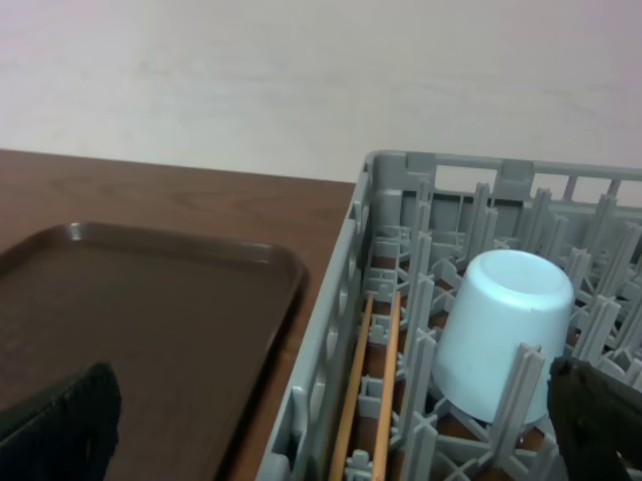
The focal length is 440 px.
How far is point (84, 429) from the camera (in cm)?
8.3
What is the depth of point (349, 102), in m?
0.57
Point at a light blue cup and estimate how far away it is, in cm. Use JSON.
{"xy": [510, 311], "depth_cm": 22.7}
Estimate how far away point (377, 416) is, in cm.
28.0
